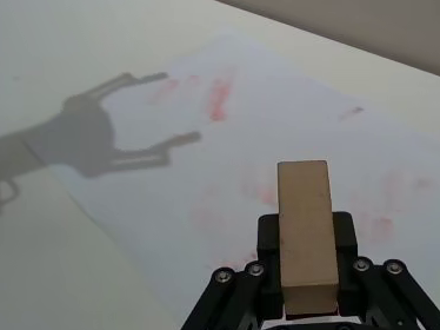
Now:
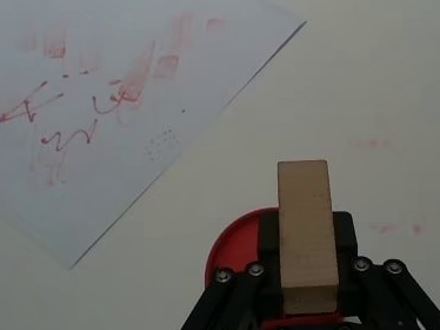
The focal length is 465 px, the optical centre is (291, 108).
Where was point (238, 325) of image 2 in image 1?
on the gripper
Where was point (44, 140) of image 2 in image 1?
hidden
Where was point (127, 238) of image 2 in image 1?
out of view
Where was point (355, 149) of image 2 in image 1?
out of view
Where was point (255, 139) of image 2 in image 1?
out of view
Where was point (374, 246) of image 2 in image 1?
out of view
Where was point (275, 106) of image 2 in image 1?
out of view
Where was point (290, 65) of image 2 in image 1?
out of view
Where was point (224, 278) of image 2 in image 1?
on the gripper
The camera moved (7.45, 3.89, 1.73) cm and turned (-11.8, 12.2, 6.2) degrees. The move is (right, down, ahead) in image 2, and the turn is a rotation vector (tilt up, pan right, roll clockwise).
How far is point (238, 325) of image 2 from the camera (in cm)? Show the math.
Same point in image 1: it moves with the camera, so can't triangulate
Depth by eye ≈ 12.3 cm
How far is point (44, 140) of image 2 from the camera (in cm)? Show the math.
Same point in image 1: hidden, so can't triangulate
Depth by eye ≈ 25.7 cm
